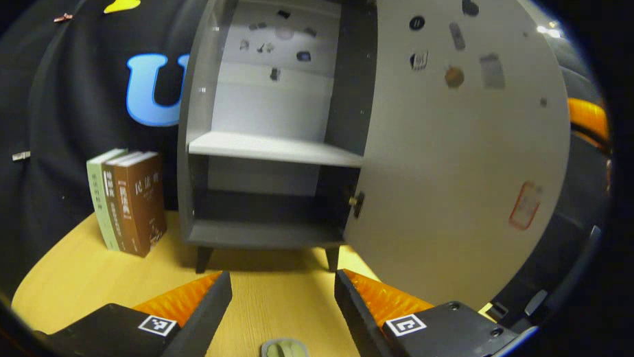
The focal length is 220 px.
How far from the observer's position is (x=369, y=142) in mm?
424

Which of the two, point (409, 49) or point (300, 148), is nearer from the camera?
point (409, 49)

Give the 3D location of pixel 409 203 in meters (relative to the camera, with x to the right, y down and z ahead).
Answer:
(0.144, 0.044, 0.317)

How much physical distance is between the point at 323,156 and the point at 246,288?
35.1 cm

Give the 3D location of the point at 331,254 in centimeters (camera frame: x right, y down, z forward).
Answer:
(4.1, 20.8, 50.5)

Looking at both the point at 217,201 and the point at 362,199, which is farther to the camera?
the point at 217,201

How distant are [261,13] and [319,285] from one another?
0.888 m

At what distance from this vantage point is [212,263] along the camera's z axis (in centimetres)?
44.0

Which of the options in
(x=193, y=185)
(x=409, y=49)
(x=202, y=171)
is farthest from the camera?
(x=202, y=171)

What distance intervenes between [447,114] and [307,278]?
46.7cm

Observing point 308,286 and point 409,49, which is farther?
point 308,286

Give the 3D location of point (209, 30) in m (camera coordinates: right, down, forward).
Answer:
(-0.190, -0.324, 0.291)

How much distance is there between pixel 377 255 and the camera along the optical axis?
1.186 feet

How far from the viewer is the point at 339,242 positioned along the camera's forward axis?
1.494 feet

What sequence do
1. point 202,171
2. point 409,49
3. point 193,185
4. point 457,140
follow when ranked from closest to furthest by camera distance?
point 457,140 < point 409,49 < point 193,185 < point 202,171

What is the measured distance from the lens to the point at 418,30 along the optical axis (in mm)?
261

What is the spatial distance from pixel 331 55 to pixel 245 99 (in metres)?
0.323

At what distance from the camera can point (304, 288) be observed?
43.6 cm

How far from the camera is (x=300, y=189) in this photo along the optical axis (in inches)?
26.56

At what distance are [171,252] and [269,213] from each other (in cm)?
28.0

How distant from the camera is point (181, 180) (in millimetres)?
324

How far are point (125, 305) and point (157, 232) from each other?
26.7 cm

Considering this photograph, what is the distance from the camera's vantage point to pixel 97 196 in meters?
0.296
